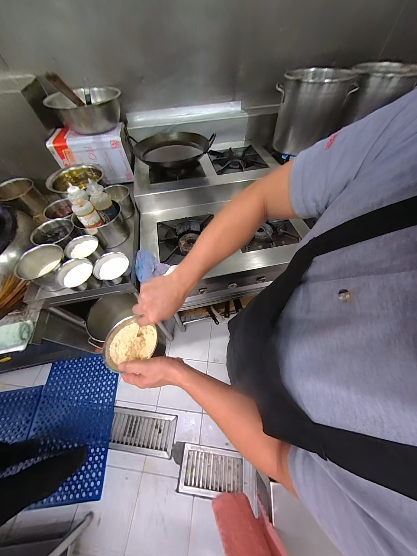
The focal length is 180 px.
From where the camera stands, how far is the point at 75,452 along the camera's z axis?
102.8 centimetres

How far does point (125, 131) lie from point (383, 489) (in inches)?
55.81

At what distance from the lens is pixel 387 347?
0.14m

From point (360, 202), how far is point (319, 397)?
0.20 meters

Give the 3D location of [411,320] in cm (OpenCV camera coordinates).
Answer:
(14.4, 3.0, 12.6)

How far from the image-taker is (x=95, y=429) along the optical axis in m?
1.11

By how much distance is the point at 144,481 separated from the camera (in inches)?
38.82

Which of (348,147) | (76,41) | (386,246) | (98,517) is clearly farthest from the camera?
(98,517)

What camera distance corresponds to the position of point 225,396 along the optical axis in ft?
1.10

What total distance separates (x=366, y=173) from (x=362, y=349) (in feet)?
0.58

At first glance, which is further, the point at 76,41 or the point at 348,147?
the point at 76,41

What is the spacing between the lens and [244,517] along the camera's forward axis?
14.44 inches

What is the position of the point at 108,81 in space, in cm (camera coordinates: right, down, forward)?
(-49.7, -97.7, 88.5)

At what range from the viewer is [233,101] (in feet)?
3.54

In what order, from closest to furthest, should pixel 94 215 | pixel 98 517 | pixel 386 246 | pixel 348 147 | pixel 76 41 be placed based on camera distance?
pixel 386 246
pixel 348 147
pixel 94 215
pixel 76 41
pixel 98 517

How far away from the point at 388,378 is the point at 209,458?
135.4cm

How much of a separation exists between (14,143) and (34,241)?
0.63 m

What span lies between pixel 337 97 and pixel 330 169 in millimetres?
1040

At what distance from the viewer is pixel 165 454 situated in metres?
1.04

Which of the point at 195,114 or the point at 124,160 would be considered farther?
the point at 195,114

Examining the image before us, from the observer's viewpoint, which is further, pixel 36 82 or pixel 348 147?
pixel 36 82

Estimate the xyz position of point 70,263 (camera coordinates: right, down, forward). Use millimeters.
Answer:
(-488, -51, 627)

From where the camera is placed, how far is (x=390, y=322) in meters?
0.14
